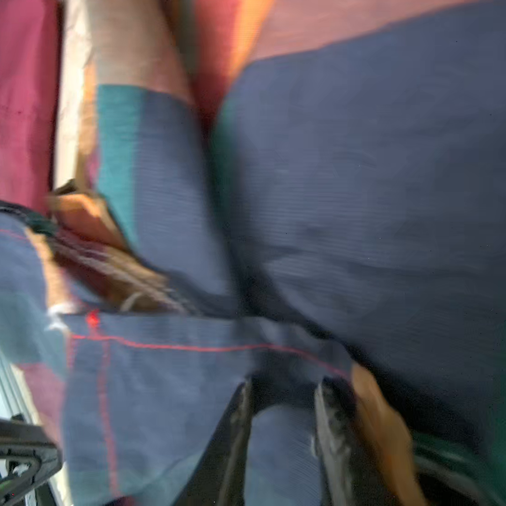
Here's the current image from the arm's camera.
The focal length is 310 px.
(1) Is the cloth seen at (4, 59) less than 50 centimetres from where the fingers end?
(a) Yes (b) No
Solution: (a) Yes
